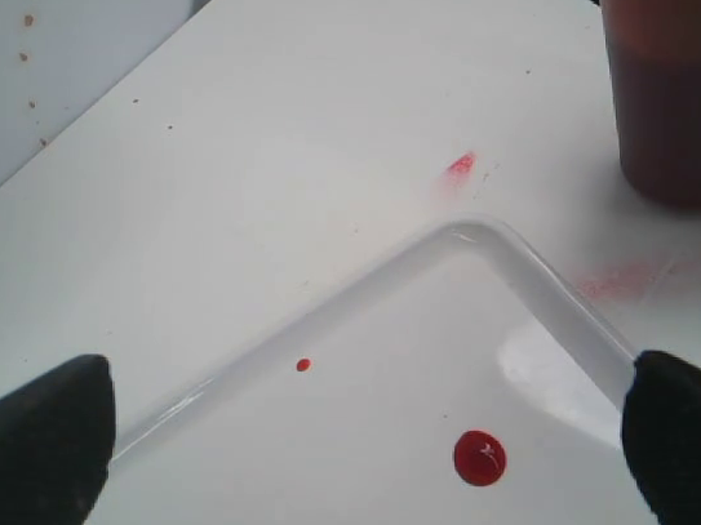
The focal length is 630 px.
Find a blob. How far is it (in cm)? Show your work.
Pixel: (480, 458)
Opposite edges: (460, 477), (498, 439)
Size in pixels = √((498 - 460)² + (477 - 439)²) = 54 px
Physical size ≈ 2.2 cm
Distance = focal length × physical size / size in pixels = 630 × 2.2 / 54 = 25.7 cm
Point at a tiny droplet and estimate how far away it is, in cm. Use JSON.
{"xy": [301, 366], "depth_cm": 31.0}
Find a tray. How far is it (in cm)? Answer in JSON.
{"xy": [562, 311], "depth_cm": 28.7}
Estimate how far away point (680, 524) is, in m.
0.092
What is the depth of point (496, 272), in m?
0.308
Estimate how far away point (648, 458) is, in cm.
10.0
